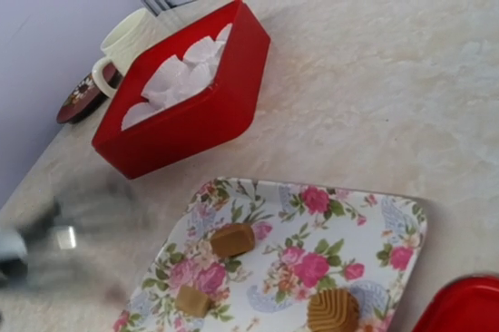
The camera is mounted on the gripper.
Would turning the camera left swing it toward or away from the mug?
A. toward B. away from
A
If a sonar at the camera pinged, whose echo would come back last, the mug or the tan square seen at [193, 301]?
A. the mug B. the tan square
A
Does a rightward nudge carry the mug toward the centre or away from the centre of the image?
A. away from the centre B. toward the centre
B
Suppose a lens blur is added that grows stronger with distance from the camera. Which of the mug or the tan square would be less blurred?
A. the tan square B. the mug
A
If a banner gradually covered the image from the top down, which of the mug or the tan square would be hidden first?
A. the tan square B. the mug
B
